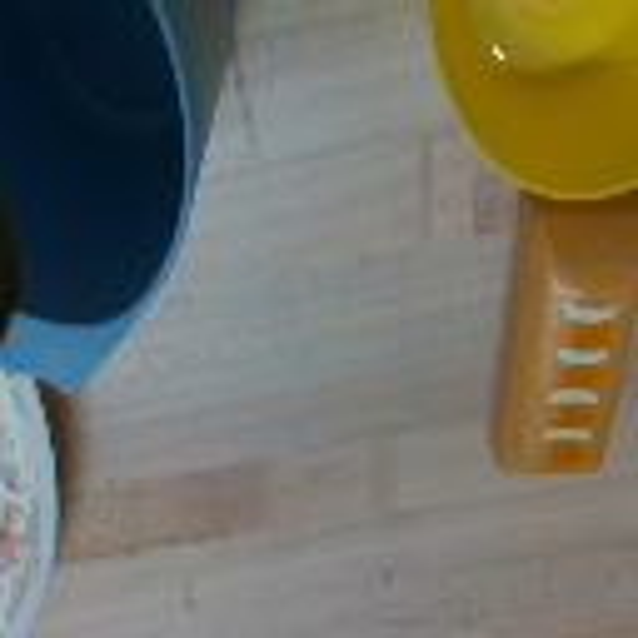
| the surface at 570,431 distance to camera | 261 mm |
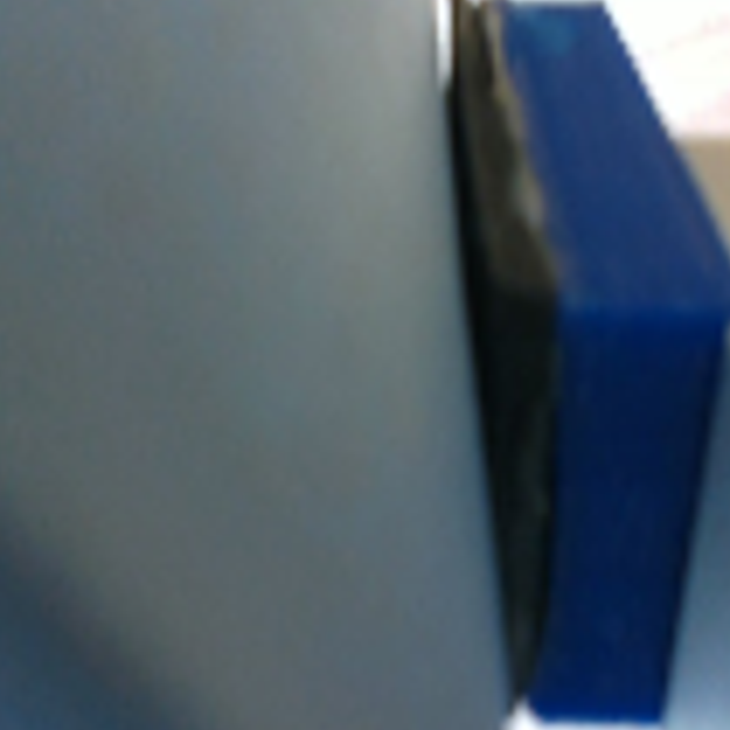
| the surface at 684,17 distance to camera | 202 mm |
